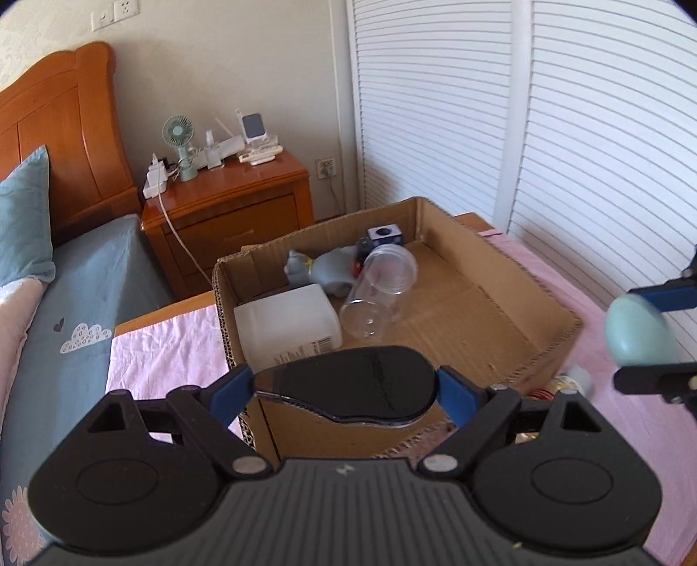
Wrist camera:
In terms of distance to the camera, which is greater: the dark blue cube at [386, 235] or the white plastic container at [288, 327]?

dark blue cube

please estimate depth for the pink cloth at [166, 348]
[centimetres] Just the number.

32.1

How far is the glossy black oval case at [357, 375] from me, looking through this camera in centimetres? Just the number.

13.9

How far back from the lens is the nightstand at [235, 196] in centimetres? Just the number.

79.2

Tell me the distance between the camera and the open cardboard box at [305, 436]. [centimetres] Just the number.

23.3

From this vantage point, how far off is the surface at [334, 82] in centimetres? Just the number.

107.3

